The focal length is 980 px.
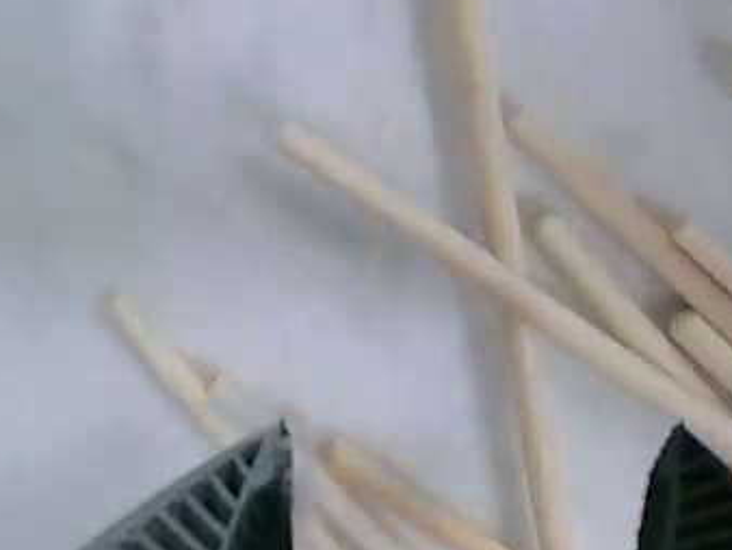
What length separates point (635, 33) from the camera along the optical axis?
13.4 centimetres

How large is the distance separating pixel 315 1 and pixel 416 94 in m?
0.019

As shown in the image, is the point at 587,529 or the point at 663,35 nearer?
the point at 663,35

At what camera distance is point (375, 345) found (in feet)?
0.498

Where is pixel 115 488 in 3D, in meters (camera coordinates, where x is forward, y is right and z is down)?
(0.161, -0.041, 0.035)

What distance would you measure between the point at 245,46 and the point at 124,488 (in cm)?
7.6

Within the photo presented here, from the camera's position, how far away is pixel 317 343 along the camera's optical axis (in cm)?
15.1

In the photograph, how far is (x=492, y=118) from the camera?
0.138 meters

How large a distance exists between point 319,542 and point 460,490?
1.00 inches

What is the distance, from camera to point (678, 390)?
152 millimetres

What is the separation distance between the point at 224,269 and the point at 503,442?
5.3 centimetres

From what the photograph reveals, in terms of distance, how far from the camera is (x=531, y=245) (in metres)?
0.145

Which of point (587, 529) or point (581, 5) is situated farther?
point (587, 529)

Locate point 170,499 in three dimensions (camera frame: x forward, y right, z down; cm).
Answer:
(11.9, -2.4, 2.7)

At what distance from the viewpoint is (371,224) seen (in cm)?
14.4

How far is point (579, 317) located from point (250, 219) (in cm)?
5.1

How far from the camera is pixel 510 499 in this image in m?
0.164

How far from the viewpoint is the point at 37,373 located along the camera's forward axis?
0.502ft

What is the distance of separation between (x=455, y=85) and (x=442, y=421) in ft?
0.176

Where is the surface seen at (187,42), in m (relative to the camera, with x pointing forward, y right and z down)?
(0.133, -0.024, -0.032)
